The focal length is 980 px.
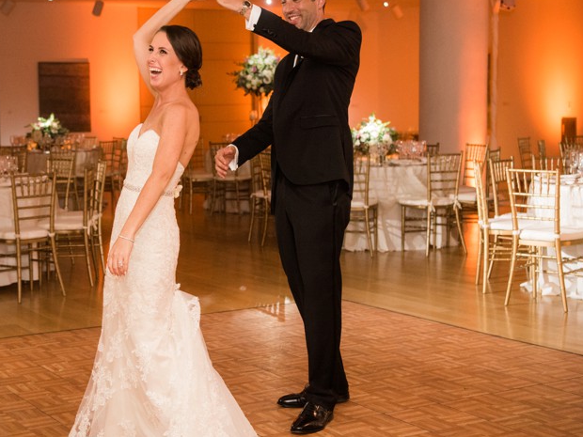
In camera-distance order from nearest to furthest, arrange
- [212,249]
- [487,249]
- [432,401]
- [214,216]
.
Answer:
[432,401] → [487,249] → [212,249] → [214,216]

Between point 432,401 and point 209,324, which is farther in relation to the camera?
point 209,324

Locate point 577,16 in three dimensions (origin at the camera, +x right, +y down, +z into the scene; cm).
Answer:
(498, -352, 1729)

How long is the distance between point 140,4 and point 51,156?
29.7ft

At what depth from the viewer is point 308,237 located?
4.23 m

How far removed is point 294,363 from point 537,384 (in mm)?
1294

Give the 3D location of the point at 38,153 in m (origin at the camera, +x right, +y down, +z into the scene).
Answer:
(-3.47, -0.89, 13.22)

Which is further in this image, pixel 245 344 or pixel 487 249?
pixel 487 249

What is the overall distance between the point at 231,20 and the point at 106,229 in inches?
352

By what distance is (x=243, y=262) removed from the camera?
29.9 ft

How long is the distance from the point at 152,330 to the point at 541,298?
4366mm

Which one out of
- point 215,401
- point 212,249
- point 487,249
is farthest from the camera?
point 212,249

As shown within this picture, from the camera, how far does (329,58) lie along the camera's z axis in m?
3.98

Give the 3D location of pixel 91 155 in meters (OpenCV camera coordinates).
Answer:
(-2.76, -0.87, 13.34)

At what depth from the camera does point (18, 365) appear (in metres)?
5.45

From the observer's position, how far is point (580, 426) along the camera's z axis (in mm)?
4376

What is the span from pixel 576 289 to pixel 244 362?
3105 millimetres

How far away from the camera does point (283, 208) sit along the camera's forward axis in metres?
4.32

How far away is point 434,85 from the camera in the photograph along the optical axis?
1322 cm

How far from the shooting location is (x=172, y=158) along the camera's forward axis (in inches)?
148

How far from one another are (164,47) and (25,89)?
14698 mm

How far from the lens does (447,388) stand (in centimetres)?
497

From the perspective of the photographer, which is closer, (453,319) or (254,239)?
(453,319)
